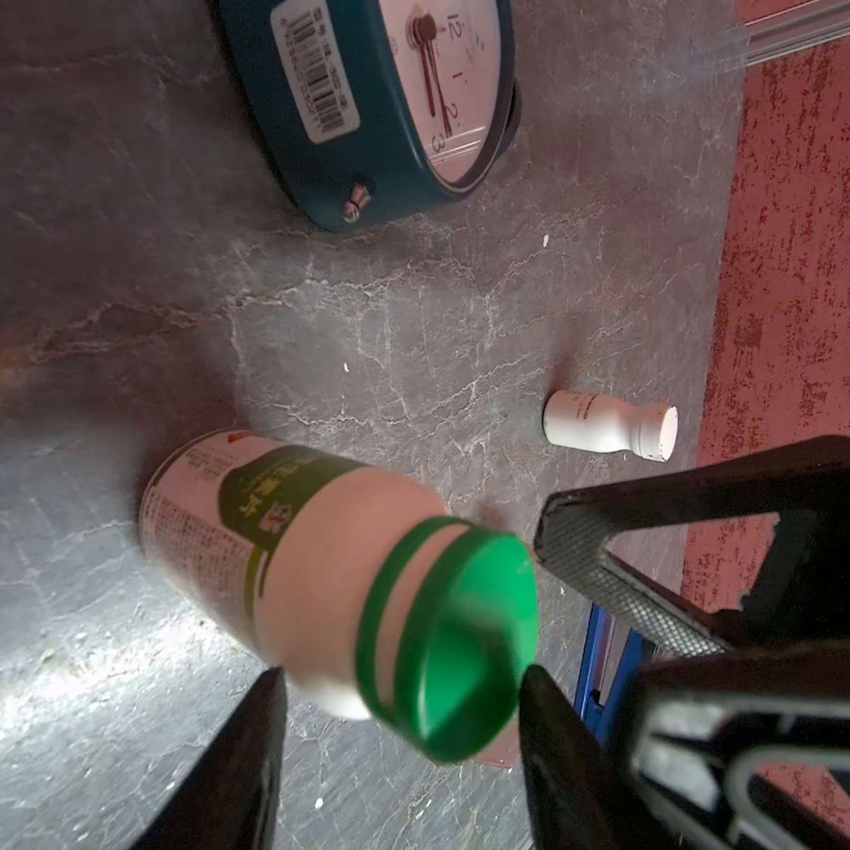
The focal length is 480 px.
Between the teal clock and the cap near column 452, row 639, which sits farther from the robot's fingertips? teal clock
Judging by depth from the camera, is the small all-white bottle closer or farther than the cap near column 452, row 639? farther
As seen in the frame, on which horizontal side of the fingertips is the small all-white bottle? right
